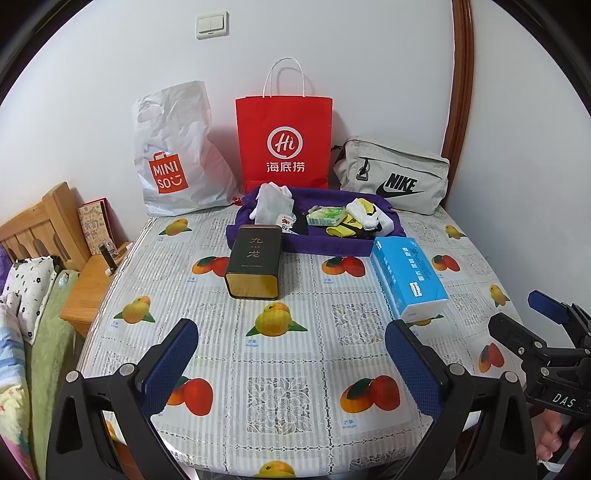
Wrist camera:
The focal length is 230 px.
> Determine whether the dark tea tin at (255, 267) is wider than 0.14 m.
no
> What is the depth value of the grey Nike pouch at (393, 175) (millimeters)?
538 mm
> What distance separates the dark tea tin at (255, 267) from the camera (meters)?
0.328 m
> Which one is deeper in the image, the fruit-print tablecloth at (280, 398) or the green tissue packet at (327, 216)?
the green tissue packet
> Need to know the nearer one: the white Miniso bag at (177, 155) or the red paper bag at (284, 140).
the white Miniso bag
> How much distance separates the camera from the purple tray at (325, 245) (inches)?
16.9 in
